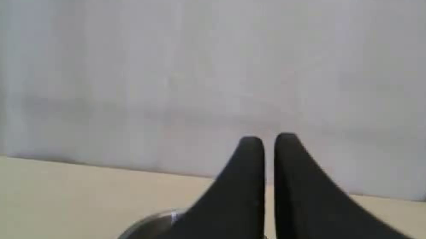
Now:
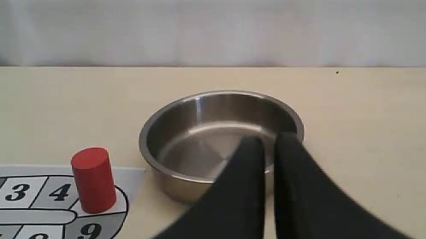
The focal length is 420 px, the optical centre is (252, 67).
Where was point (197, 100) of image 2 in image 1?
[173, 216]
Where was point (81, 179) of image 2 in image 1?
out of view
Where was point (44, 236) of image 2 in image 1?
out of view
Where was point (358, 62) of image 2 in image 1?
hidden
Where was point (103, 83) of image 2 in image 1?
[80, 183]
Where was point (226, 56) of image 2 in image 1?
[206, 167]
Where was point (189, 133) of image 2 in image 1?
out of view
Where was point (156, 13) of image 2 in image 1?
[145, 118]
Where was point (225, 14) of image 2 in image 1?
[211, 127]
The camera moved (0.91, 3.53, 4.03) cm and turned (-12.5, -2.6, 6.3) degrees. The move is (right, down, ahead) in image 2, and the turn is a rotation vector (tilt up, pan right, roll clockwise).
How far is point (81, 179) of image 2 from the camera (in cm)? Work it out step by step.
Match in image 1: out of view, so can't triangulate
Depth by eye ≈ 39.7 cm
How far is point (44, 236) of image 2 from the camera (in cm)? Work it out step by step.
Match in image 1: out of view, so can't triangulate
Depth by eye ≈ 39.0 cm
